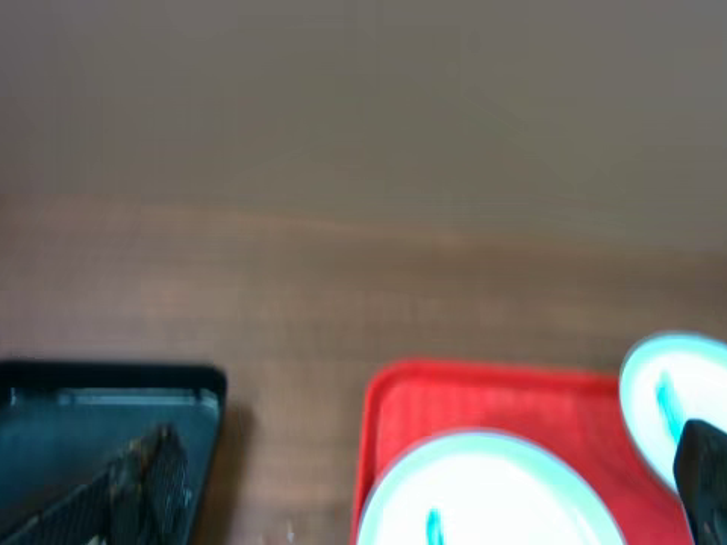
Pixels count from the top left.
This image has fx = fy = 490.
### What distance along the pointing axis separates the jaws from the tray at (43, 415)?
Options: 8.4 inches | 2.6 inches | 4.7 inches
8.4 inches

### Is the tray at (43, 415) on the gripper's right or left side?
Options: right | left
left

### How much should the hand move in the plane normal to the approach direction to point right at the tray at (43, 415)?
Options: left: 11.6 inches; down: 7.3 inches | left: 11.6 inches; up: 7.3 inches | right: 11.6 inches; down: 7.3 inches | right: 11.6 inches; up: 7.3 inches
left: 11.6 inches; down: 7.3 inches

